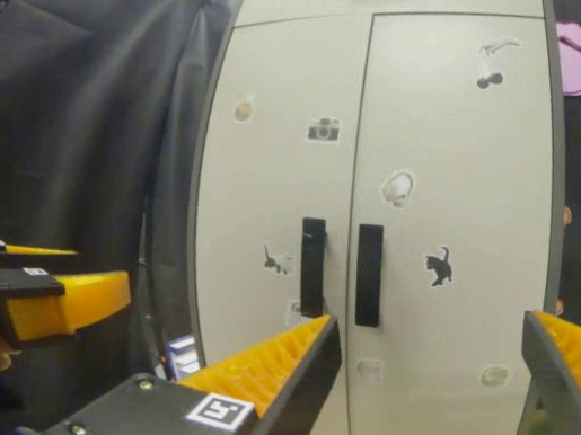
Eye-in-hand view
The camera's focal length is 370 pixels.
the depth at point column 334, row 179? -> 0.458 metres or so.
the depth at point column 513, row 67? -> 0.354 metres or so.
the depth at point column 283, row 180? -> 0.489 metres or so.
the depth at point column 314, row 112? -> 0.473 metres or so.
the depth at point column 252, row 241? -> 0.513 metres or so.
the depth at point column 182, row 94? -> 0.985 metres or so.
